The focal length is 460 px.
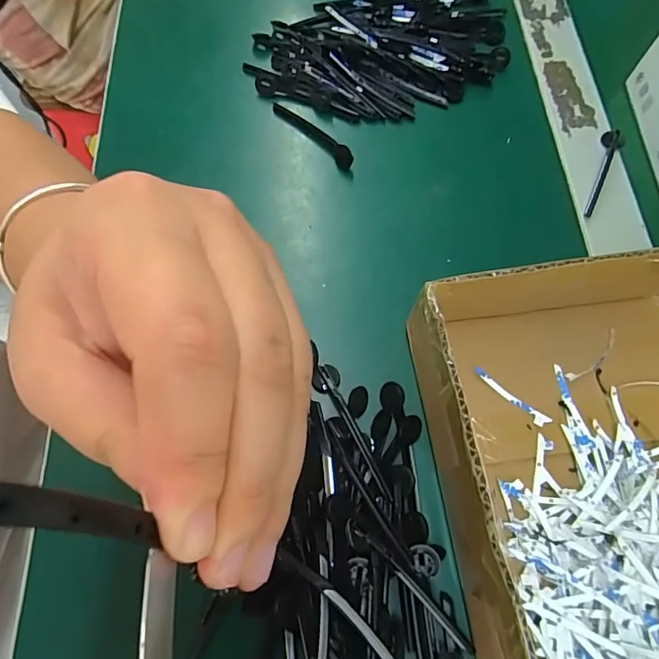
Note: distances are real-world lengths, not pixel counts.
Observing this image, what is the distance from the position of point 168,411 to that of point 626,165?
0.34 meters

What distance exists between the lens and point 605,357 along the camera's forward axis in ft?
0.79

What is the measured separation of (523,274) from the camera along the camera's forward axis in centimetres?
21.0

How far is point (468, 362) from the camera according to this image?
237 millimetres

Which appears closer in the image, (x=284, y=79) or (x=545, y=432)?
(x=545, y=432)

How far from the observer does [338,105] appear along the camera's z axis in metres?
0.31

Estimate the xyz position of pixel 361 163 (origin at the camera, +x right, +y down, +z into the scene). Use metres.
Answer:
(0.021, -0.106, 0.295)

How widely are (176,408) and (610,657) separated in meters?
0.20

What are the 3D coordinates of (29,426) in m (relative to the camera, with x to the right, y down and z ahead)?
(-0.206, 0.067, 0.316)

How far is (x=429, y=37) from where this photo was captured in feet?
1.04

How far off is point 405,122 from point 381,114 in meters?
0.02

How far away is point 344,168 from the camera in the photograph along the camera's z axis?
0.29 meters

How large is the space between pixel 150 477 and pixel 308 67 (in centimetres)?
30.7

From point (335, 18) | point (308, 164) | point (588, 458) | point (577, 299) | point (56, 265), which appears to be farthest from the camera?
point (335, 18)

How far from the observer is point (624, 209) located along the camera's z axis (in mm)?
295

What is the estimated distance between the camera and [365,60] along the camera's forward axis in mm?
313

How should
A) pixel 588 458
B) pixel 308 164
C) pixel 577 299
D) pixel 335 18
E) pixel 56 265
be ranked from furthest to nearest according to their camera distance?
1. pixel 335 18
2. pixel 308 164
3. pixel 577 299
4. pixel 588 458
5. pixel 56 265

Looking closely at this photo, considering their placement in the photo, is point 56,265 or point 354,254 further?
point 354,254

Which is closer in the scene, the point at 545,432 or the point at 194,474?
the point at 194,474

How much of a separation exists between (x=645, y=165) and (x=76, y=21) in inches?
25.12

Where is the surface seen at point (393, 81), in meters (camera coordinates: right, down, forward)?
(0.044, -0.170, 0.315)

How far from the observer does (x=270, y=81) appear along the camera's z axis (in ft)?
1.02

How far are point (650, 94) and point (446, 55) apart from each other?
0.457ft
